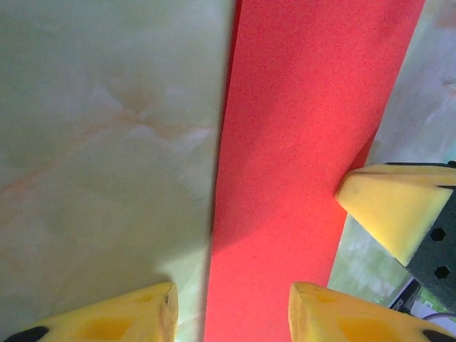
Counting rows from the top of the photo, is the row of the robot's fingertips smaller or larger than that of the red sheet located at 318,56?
larger
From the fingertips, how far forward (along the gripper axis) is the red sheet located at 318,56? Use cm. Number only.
3.8
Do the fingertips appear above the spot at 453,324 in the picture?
yes
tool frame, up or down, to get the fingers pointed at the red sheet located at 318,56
up
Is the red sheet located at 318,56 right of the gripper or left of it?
right
